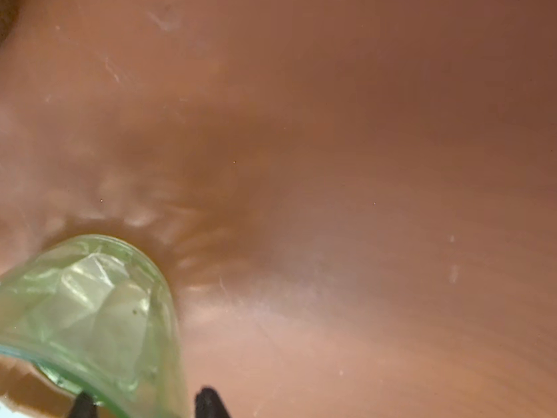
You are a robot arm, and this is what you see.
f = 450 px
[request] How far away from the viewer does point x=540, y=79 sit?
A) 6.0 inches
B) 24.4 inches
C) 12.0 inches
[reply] A
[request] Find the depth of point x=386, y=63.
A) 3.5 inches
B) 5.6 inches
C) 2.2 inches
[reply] B
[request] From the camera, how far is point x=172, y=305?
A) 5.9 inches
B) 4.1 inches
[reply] A
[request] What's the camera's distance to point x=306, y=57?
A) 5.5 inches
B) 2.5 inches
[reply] A
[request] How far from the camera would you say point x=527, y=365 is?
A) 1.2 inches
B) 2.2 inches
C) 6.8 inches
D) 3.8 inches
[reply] C
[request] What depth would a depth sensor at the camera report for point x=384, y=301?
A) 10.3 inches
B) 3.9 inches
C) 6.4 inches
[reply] C
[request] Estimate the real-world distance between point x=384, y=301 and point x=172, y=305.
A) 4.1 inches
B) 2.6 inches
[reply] B
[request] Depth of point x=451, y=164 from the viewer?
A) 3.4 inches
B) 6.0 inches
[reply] B
